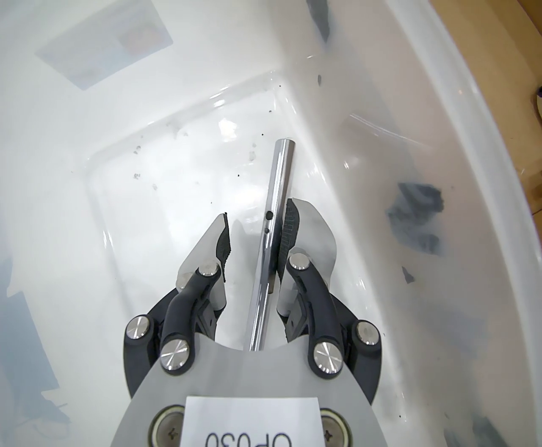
Q: The rod at x=281, y=169 is how far from the camera?
A: The camera is 13.6 cm from the rod at x=281, y=169.
Q: For this image, is the camera closer to the point at x=232, y=404 or not, when compared with the point at x=31, y=189? (Y/N)
A: Y
Q: Quick one: depth of the point at x=32, y=186?
A: Approximately 17.5 cm.
Q: Which one is closer up, the point at x=47, y=318 or the point at x=244, y=190?
A: The point at x=244, y=190, it seems.
Q: How far would I have to move to get from the rod at x=281, y=169 to the point at x=31, y=189 in a straight line?
A: That's roughly 21.8 cm.
